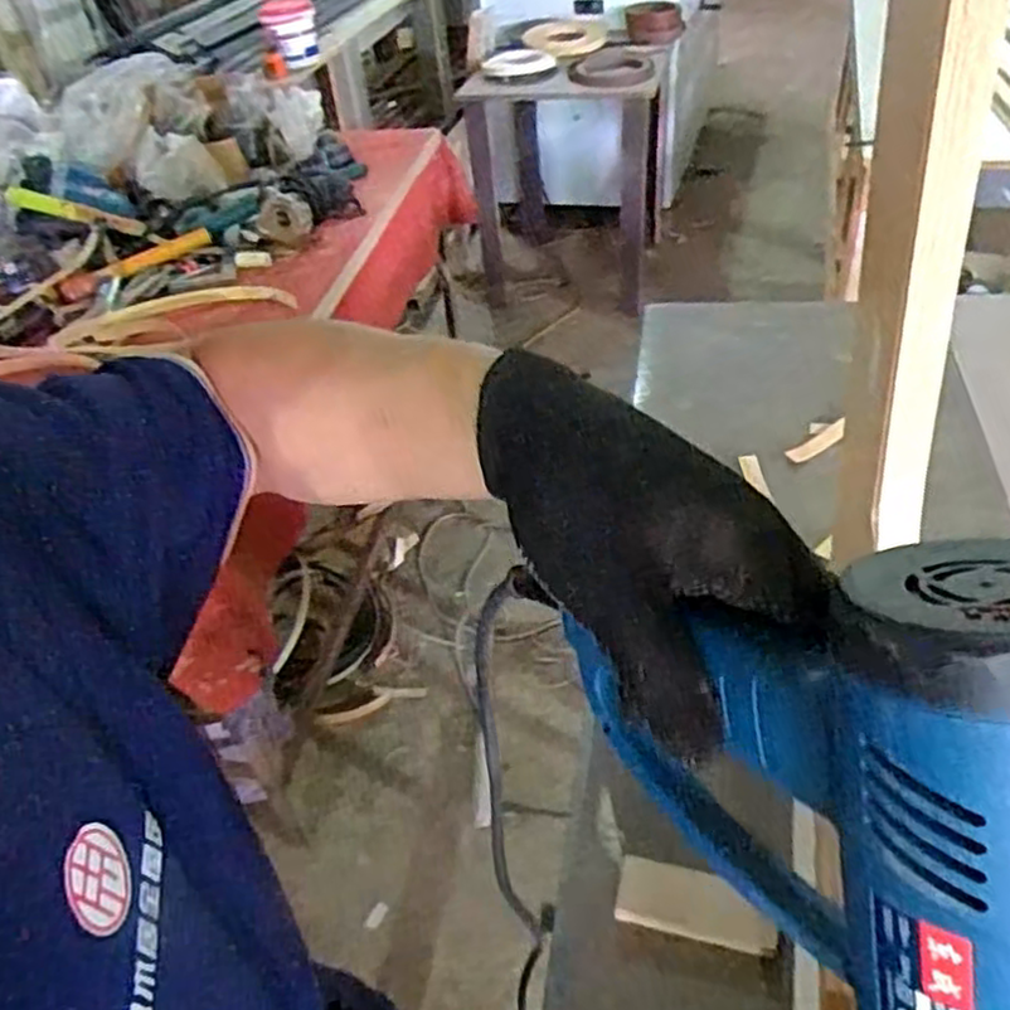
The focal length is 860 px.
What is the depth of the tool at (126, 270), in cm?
155.8
